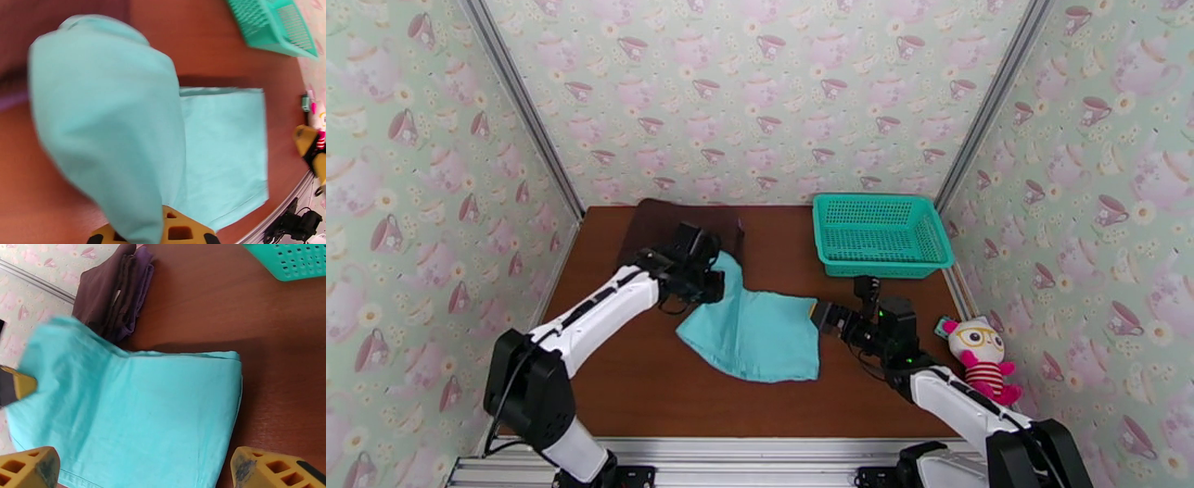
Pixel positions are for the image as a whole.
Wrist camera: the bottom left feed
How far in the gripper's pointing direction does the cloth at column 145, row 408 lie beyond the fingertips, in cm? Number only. 11.1
